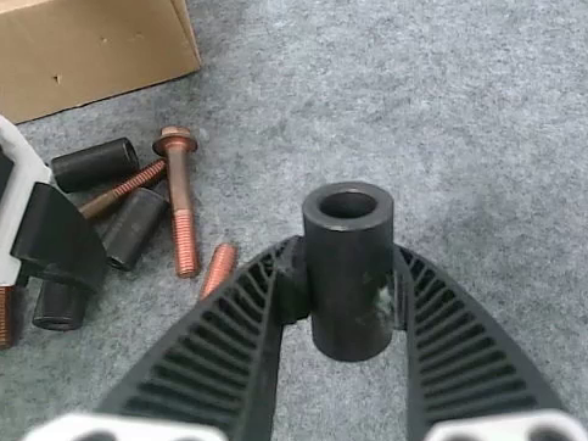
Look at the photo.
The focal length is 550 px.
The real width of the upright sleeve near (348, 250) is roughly 1.8 cm.
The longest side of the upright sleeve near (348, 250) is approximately 4.2 cm.
